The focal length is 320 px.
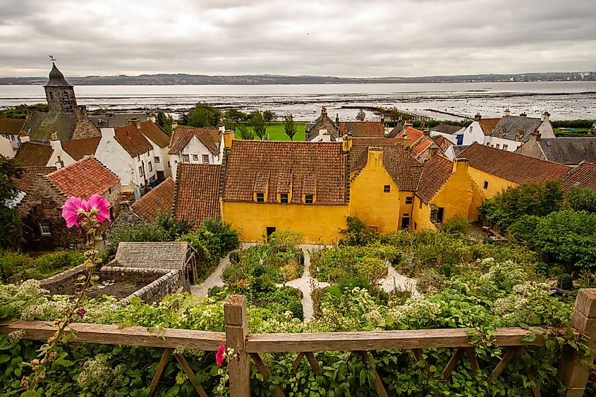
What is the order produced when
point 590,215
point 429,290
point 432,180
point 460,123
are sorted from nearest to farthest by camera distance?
1. point 429,290
2. point 590,215
3. point 432,180
4. point 460,123

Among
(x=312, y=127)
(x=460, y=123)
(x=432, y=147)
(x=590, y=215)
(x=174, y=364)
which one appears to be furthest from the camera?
(x=460, y=123)

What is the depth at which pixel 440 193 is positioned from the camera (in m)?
20.0

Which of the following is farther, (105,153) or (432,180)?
(105,153)

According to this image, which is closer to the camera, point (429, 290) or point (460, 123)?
point (429, 290)

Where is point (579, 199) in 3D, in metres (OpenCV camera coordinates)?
(15.83, 0.08, 18.25)

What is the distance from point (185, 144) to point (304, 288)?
80.8 feet

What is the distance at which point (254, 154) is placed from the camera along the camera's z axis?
65.4 ft

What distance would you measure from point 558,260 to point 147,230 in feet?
64.0

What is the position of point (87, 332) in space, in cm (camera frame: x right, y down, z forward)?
(-242, 154, 372)

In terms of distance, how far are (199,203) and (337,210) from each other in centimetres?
811

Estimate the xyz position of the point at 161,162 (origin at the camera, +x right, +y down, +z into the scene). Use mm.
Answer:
(-16086, -4251, 38344)

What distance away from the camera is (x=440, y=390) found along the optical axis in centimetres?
374

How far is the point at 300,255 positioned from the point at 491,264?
1238 centimetres

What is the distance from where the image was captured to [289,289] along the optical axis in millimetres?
13625

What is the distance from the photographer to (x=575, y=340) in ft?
11.6

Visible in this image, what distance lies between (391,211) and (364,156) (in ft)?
19.4

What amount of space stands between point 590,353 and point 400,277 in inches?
482

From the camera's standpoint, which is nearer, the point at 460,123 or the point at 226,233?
the point at 226,233

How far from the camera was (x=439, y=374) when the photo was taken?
3854 mm

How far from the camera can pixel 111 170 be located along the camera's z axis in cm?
3023

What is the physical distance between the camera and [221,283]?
14.7 m

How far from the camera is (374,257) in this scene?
625 inches
